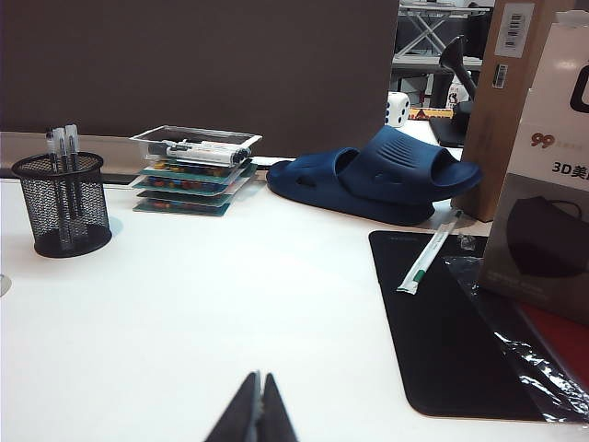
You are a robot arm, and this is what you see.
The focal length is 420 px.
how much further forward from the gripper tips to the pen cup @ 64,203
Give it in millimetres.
Approximately 333 millimetres.
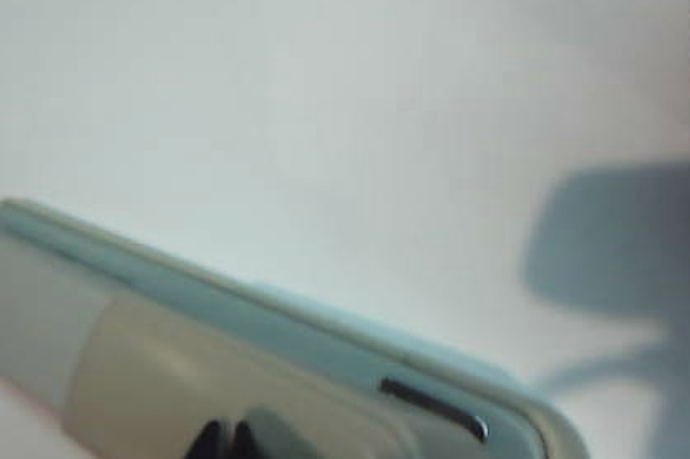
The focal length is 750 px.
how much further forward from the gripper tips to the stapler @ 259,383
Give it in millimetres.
Approximately 11 millimetres.
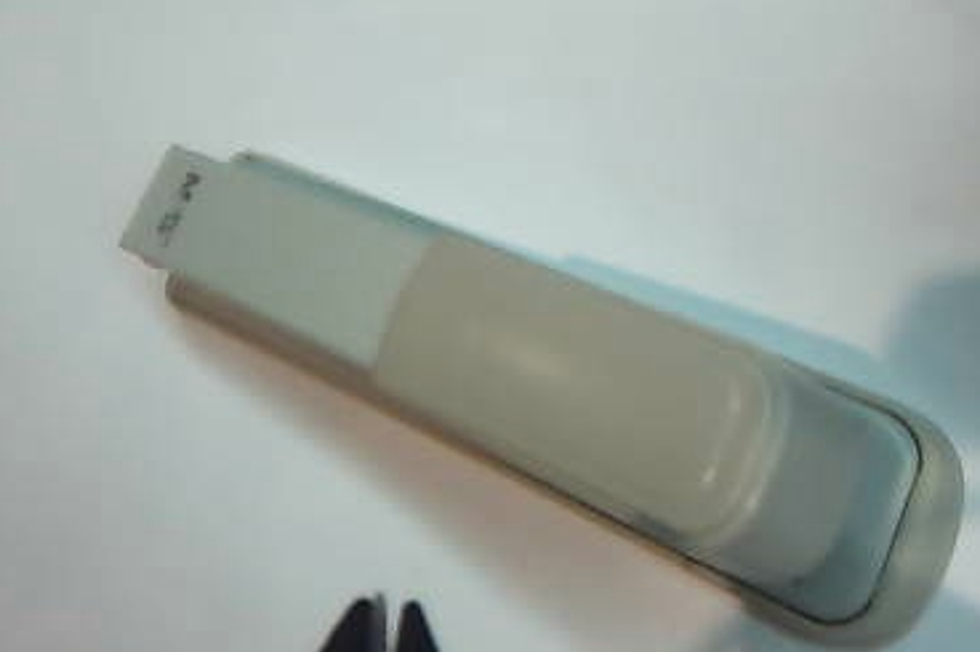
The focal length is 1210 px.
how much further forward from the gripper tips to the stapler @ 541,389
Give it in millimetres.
Approximately 64 millimetres.
